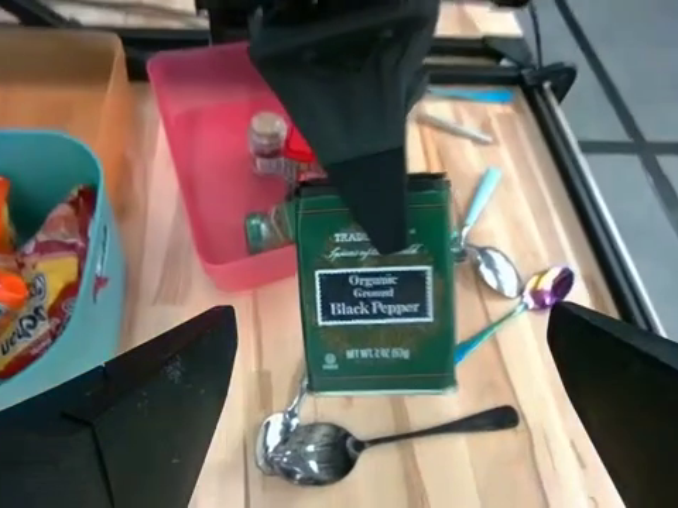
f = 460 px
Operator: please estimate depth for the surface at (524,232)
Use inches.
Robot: About 18.8 inches.
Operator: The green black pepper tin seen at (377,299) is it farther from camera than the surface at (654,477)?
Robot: Yes.
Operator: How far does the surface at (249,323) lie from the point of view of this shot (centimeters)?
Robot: About 40.2 centimeters.
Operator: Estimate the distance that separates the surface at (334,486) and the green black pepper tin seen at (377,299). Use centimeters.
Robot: About 24.0 centimeters.
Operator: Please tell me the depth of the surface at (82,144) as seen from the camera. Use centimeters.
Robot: About 33.1 centimeters.
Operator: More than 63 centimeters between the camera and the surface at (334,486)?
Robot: No.
